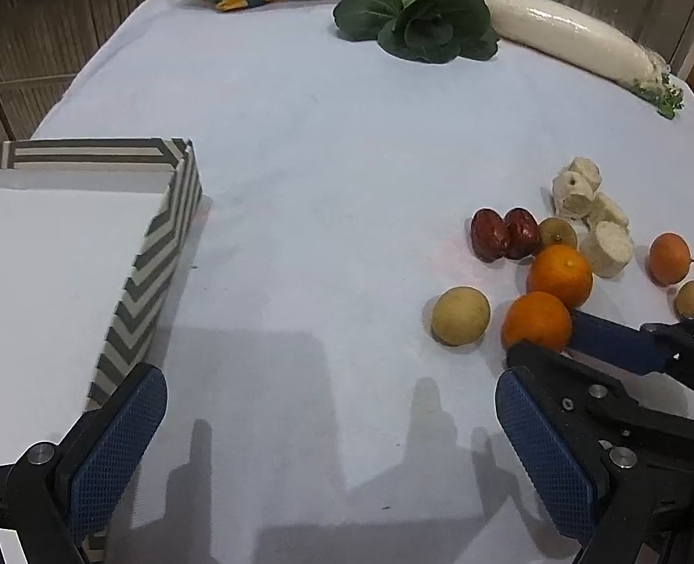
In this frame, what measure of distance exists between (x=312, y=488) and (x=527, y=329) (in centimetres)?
10.6

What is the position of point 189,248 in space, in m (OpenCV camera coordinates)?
(-0.076, -0.016, 0.186)

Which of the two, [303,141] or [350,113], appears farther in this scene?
[350,113]

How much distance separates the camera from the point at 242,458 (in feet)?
0.450

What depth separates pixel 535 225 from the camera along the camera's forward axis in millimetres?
197

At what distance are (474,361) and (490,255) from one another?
2.23 inches

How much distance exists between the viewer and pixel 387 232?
0.672 feet

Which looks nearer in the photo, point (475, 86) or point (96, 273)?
point (96, 273)

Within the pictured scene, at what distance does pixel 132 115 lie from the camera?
24.5 centimetres

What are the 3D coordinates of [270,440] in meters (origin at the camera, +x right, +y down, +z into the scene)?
(-0.028, 0.059, 0.142)

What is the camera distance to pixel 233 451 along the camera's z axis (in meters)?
0.138

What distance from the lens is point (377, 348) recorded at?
0.169 m

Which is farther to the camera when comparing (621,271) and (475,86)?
(475,86)

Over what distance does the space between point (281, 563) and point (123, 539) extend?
2.32 inches

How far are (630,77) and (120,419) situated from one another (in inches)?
22.84

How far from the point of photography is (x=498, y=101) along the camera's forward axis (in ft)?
0.985

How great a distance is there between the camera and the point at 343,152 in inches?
9.34

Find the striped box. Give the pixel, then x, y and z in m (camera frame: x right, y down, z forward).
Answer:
(151,253), at (-0.076, -0.011, 0.145)
